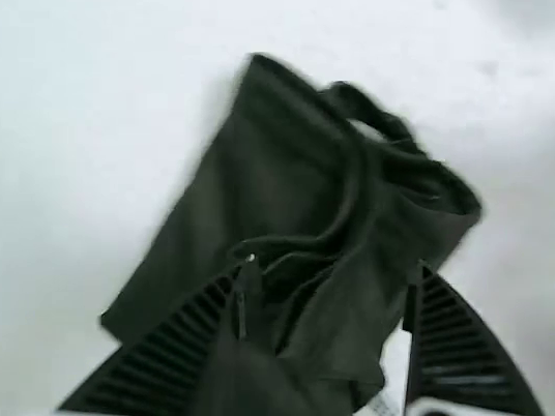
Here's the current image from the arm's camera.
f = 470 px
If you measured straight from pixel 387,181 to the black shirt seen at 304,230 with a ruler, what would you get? roughly 4.7 centimetres
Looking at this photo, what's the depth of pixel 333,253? Maybe 23.1 centimetres.
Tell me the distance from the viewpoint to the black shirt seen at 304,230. Roughly 23.5 centimetres from the viewpoint.
